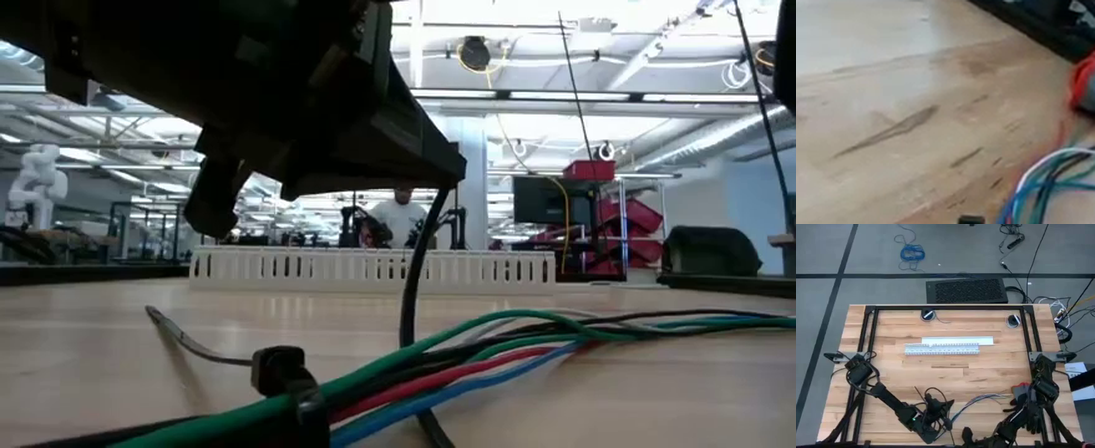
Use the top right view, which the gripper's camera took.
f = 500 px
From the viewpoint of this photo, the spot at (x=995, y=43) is 19 inches away.
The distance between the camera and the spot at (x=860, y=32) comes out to 15 inches.
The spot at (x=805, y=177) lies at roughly 9 inches from the camera.
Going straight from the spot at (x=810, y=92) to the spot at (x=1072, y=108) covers 9 inches.
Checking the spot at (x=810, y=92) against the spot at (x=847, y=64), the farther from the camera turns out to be the spot at (x=847, y=64).
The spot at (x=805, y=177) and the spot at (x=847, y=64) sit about 5 inches from each other.
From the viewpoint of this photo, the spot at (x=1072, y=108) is 16 inches away.
